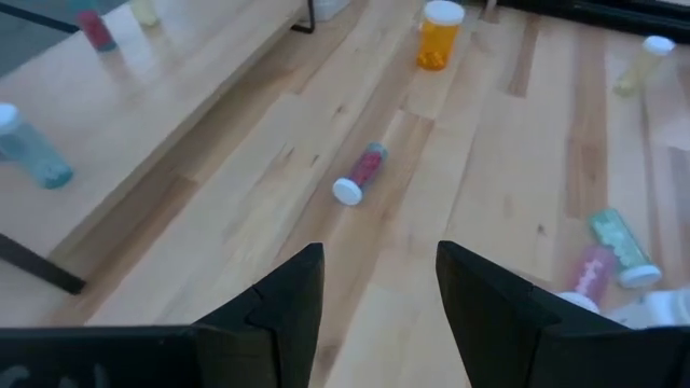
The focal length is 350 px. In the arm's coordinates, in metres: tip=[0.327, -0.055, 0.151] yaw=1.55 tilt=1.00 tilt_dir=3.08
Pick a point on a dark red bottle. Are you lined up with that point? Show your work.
Dark red bottle: pixel (360, 171)
Spot straight below the gripper: (349, 367)
Error right in the picture ≈ 0.009 m
Error up in the picture ≈ 0.158 m
Picture right, in the arm's axes = (cos(yaw), sin(yaw)) = (cos(1.55), sin(1.55)) = (0.021, 1.000)
Picture up, in the arm's axes = (-sin(yaw), cos(yaw)) = (-1.000, 0.021)
Move = error right × picture right + error up × picture up = 0.009 × (0.021, 1.000) + 0.158 × (-1.000, 0.021) = (-0.158, 0.012) m
New position = tip + move = (0.327, -0.055) + (-0.158, 0.012) = (0.169, -0.043) m
Length of the move = √((-0.158)² + 0.012²) = 0.158 m
Lined up (within 0.02 m)? 0.158 ≥ 0.02, so no
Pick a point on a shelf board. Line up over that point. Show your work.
Shelf board: pixel (162, 97)
Spot straight below the gripper: (349, 367)
Error right in the picture ≈ -0.179 m
Error up in the picture ≈ 0.219 m
Picture right, in the arm's axes = (cos(yaw), sin(yaw)) = (cos(1.55), sin(1.55)) = (0.021, 1.000)
Picture up, in the arm's axes = (-sin(yaw), cos(yaw)) = (-1.000, 0.021)
Move = error right × picture right + error up × picture up = -0.179 × (0.021, 1.000) + 0.219 × (-1.000, 0.021) = (-0.223, -0.174) m
New position = tip + move = (0.327, -0.055) + (-0.223, -0.174) = (0.104, -0.229) m
Length of the move = √((-0.223)² + (-0.174)²) = 0.283 m
Lined up to begin with (within 0.02 m)? 0.283 ≥ 0.02, so no
